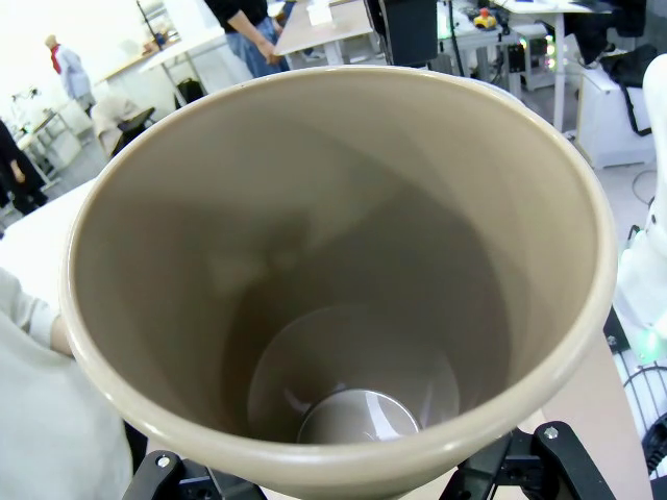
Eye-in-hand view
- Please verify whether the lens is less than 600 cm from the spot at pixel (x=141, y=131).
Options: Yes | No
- Yes
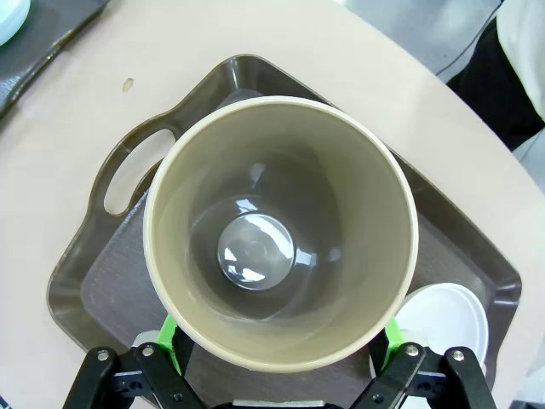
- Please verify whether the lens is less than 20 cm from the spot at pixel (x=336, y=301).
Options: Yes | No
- Yes
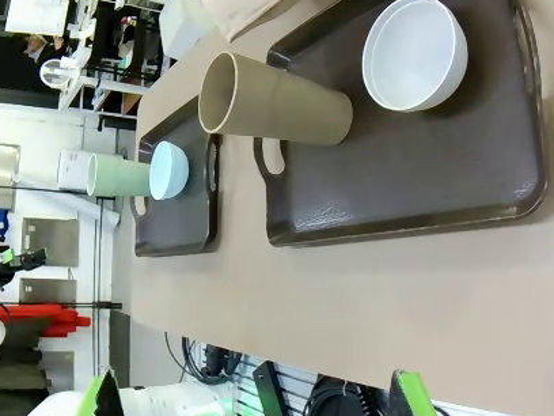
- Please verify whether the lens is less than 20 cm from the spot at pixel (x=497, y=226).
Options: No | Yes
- No
